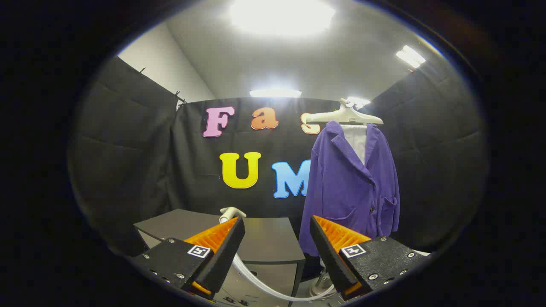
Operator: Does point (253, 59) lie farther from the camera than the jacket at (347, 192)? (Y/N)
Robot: Y
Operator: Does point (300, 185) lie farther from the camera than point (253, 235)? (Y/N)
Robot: Y
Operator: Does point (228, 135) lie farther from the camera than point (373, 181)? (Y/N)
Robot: Y
